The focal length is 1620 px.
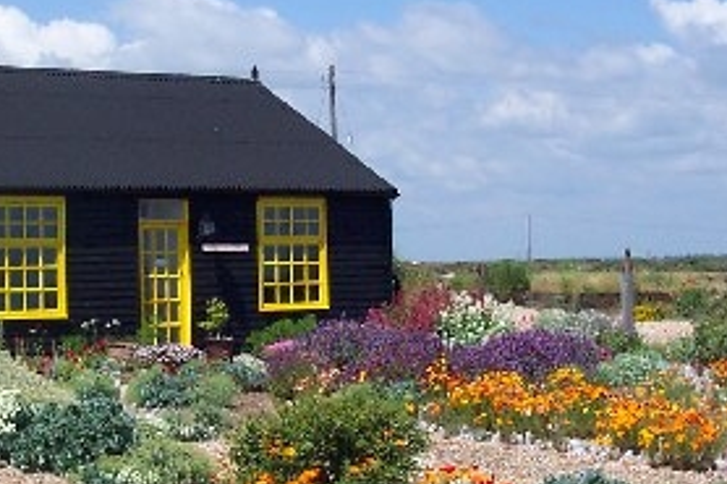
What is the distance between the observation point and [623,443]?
43.7ft

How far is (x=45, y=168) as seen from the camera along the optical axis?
22.0 m

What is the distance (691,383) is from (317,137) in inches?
406

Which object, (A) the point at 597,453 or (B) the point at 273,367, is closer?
(A) the point at 597,453

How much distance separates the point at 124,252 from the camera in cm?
2257

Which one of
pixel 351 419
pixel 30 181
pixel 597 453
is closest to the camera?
pixel 351 419

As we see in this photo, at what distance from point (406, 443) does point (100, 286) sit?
1300 cm

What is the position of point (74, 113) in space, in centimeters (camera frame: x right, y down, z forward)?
(-434, -192, 2418)

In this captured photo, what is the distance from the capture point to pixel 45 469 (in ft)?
38.9

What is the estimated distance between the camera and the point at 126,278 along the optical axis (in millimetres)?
22579

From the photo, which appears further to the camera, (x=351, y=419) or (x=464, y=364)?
(x=464, y=364)

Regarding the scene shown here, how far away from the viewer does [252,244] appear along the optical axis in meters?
23.8

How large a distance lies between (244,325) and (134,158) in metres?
2.91

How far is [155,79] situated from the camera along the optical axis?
86.3 feet

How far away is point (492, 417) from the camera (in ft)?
46.7

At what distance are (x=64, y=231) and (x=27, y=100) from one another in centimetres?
294

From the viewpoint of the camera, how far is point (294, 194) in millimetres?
24131

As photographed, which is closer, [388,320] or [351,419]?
[351,419]

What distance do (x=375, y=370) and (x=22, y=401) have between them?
16.9 feet

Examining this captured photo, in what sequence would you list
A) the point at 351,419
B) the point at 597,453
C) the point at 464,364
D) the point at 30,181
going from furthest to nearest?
the point at 30,181 → the point at 464,364 → the point at 597,453 → the point at 351,419

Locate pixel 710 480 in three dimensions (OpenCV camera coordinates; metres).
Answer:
(2.50, 1.72, 11.92)

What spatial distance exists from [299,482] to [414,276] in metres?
24.7

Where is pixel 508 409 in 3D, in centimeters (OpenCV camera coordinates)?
(124, 144, 1408)
